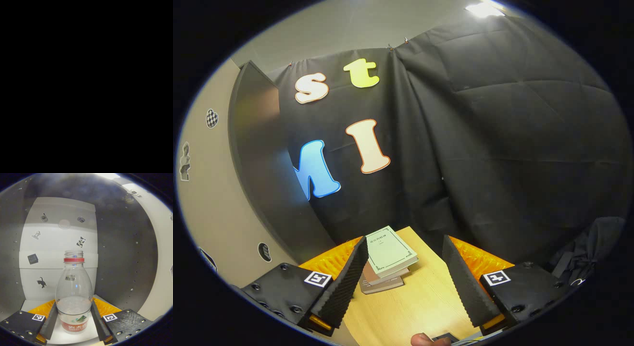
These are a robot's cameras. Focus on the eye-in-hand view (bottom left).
Judge whether the bottle at (74, 293) lies more than 40 millimetres away from the camera. Yes.
how far away is the white back panel at (58, 242) from the camera in this shot
A rough figure will do. Spell it out. Three hundred four millimetres.
Length of the straight line joining point (26, 212) and the white back panel at (58, 242)? A rough figure will do. Spell it out. Two hundred thirty-five millimetres.
Depth ordering question: point (26, 212) in front of point (81, 279) relative to the camera? No.
